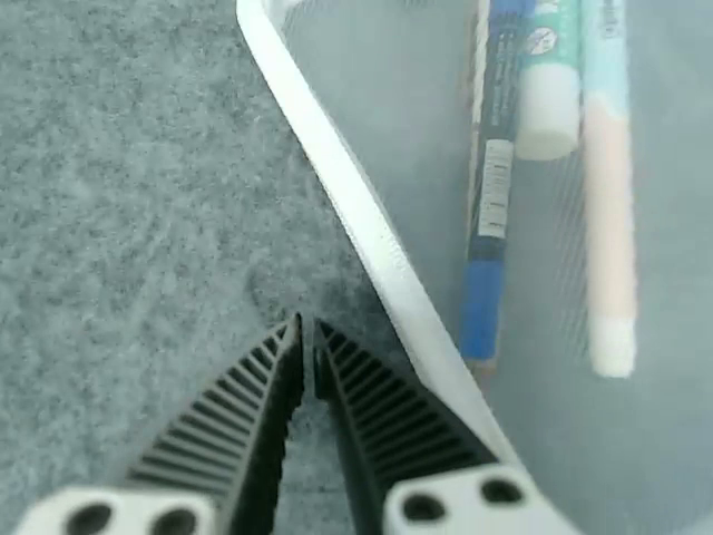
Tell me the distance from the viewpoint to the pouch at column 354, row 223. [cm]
14.4 cm
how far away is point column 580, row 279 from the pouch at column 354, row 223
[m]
0.066 m
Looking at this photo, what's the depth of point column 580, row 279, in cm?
14.2 cm
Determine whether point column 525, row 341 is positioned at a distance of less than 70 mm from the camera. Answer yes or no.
No
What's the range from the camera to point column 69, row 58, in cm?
16.1 cm
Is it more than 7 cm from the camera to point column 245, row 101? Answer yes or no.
Yes
